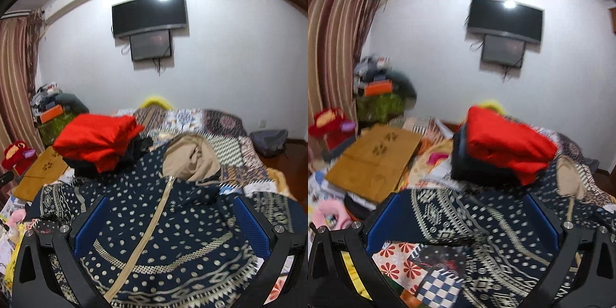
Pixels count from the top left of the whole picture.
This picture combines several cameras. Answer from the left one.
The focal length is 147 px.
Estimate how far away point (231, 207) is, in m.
0.282
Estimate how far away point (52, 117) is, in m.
1.132
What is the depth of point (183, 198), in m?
0.351
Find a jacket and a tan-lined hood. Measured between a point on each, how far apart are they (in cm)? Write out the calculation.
Jacket: pixel (96, 140), depth ~ 35.2 cm
Tan-lined hood: pixel (193, 159), depth ~ 45.4 cm
Gap across the image ~ 27.3 cm
Depth gap = 45.4 - 35.2 = 10.2 cm
Distance = sqrt(gap across the image**2 + depth gap**2) = sqrt(27.3**2 + 10.2**2) = 29.1 cm
